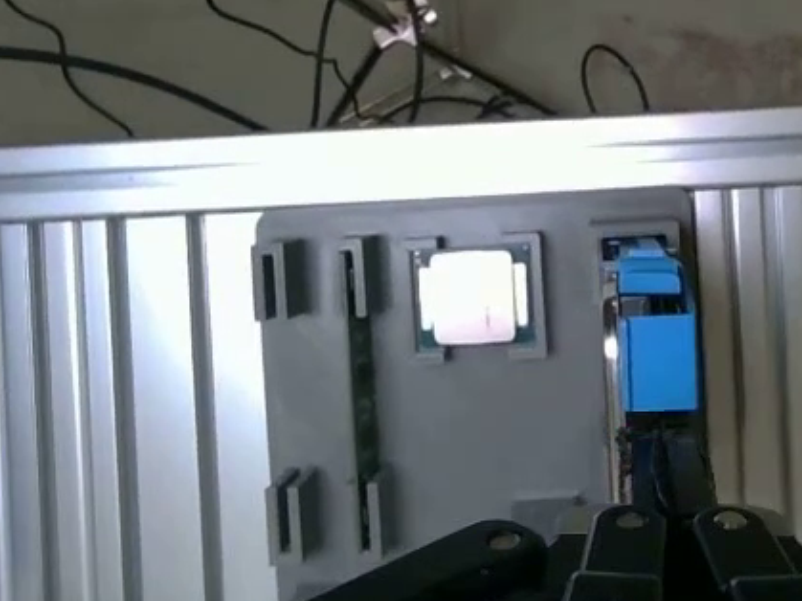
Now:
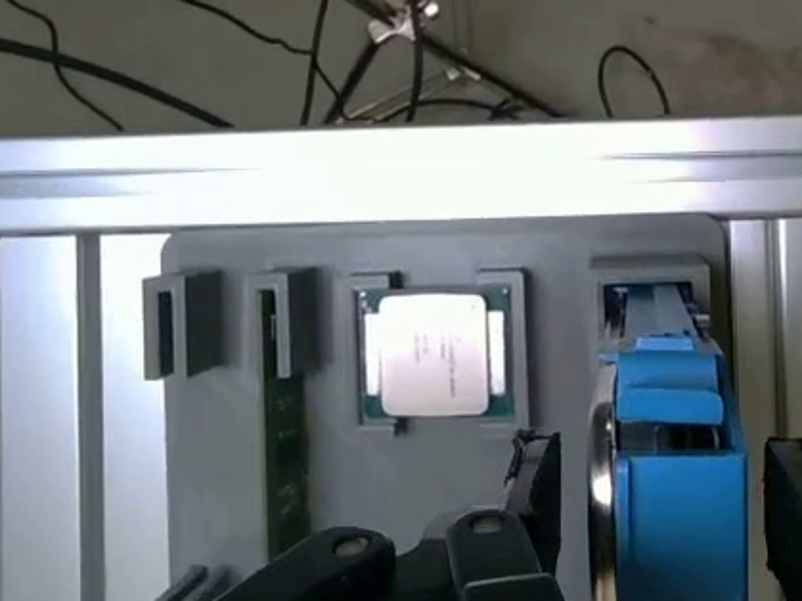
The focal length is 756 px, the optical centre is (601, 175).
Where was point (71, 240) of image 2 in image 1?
[182, 219]
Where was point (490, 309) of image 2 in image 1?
[515, 261]
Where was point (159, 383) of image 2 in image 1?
[260, 326]
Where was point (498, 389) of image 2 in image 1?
[522, 322]
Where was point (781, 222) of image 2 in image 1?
[734, 192]
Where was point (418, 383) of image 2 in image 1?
[461, 320]
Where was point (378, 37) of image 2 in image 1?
[382, 42]
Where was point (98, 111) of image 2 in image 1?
[101, 111]
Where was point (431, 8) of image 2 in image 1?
[430, 16]
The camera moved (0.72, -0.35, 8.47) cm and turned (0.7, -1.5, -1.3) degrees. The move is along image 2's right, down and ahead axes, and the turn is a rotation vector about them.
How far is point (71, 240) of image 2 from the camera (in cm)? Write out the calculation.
Match in image 1: (182, 219)
Lens distortion: small
Corrected for the turn = (182, 219) rotated by (-0.7, 1.5, 1.3) degrees = (206, 218)
Disparity in x = 206 - 71 = 135 px
Pixels from centre = 206 - 601 = -395 px
Depth = (focal length * move right - pixels from centre * move ahead) / disparity = (756 * 0.72 - (-395) * 8.47) / 135 = (544.32 - (-3345.65)) / 135 = 3889.97 / 135 = 28.8 cm
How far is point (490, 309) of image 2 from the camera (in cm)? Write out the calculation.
Match in image 1: (515, 261)
Lens distortion: small
Corrected for the turn = (515, 261) rotated by (-0.7, 1.5, 1.3) degrees = (533, 268)
Disparity in x = 533 - 490 = 43 px
Pixels from centre = 533 - 601 = -68 px
Depth = (focal length * move right - pixels from centre * move ahead) / disparity = (756 * 0.72 - (-68) * 8.47) / 43 = (544.32 - (-575.96)) / 43 = 1120.28 / 43 = 26.1 cm
